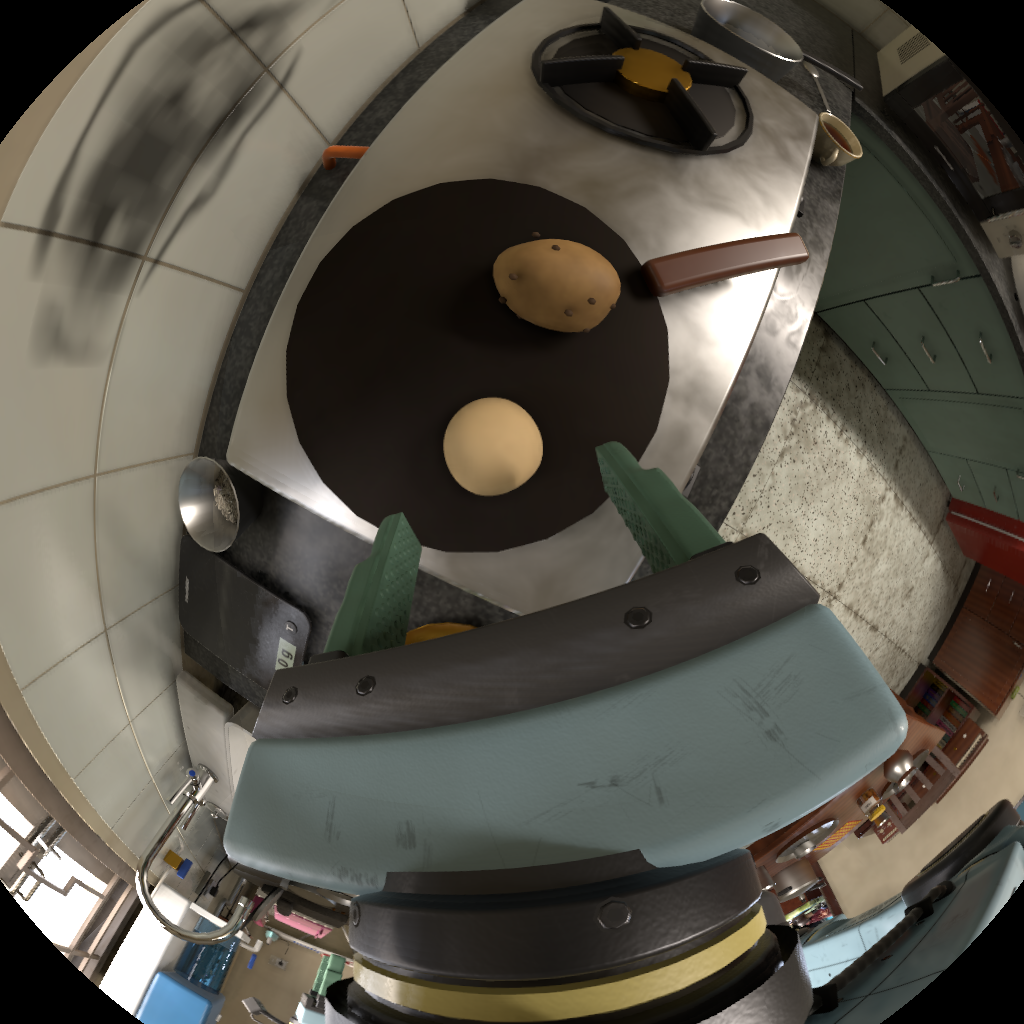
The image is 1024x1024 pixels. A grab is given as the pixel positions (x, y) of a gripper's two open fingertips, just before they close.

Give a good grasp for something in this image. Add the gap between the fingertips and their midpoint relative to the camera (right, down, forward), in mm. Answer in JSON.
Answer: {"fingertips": [[448, 396], [539, 492]], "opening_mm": 70, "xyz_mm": [-9, -35, 196]}

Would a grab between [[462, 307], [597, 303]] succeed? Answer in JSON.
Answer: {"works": false, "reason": "finger_hits_object"}

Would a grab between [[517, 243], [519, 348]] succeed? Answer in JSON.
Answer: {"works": true}

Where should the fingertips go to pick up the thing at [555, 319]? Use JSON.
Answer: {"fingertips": [[547, 230], [570, 369]]}

